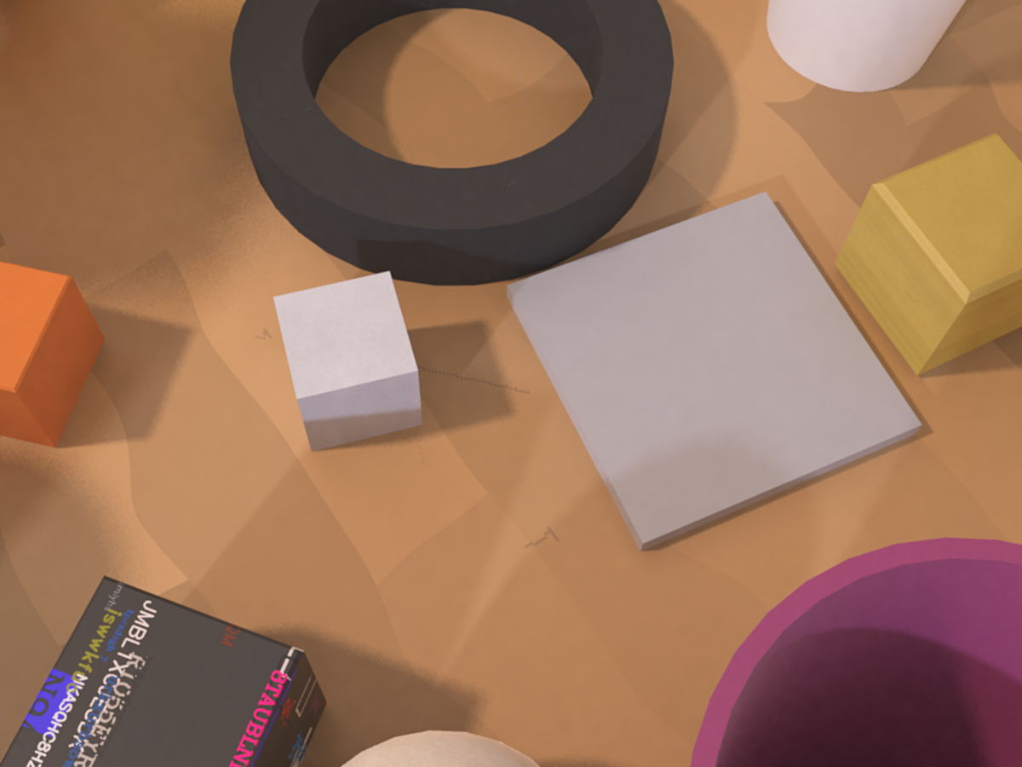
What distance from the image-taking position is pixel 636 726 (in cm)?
24.9

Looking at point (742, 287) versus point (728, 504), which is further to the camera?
point (742, 287)

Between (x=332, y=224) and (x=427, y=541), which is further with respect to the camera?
(x=332, y=224)

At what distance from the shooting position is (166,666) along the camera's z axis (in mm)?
212

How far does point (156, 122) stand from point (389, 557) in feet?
0.455

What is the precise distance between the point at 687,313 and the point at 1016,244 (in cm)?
7.5

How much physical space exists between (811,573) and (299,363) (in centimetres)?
12.1

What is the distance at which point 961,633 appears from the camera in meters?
0.181

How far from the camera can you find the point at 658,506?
0.267 m

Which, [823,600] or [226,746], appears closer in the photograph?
[823,600]

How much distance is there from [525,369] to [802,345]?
2.61 inches

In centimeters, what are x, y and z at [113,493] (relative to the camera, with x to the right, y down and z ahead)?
(-8.9, 2.5, 27.0)

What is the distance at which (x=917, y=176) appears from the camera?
0.274 metres

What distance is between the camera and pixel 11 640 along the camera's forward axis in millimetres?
254

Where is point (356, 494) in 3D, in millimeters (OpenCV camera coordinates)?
(-35, 25, 272)

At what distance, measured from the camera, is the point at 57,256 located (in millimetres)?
300

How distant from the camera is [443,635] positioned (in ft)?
0.844
